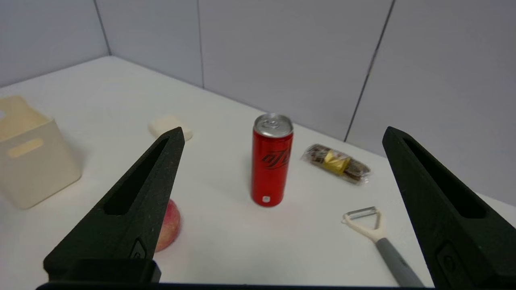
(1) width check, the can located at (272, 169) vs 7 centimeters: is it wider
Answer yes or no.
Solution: No
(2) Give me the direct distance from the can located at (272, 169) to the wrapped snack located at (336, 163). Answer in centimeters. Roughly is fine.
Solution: 17 centimeters
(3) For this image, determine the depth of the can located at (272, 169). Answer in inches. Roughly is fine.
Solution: 14 inches
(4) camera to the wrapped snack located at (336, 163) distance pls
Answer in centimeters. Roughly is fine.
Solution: 49 centimeters
